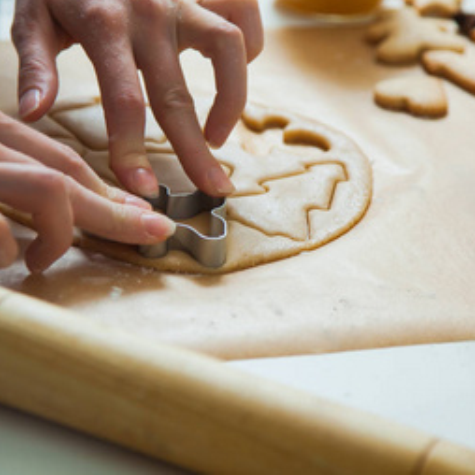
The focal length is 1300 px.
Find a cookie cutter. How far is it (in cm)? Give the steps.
Position in the image: (187, 234)
Edge pixels: (148, 199), (227, 253)
Apparent span = sqrt((227 - 148)^2 + (253 - 199)^2) = 96 px
Physical span: about 5.4 cm
Depth = focal length * physical span / apparent span = 1300 * 5.4 / 96 = 73.1 cm
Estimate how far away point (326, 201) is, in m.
0.805
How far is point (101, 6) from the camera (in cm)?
80.0
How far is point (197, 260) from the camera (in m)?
0.741
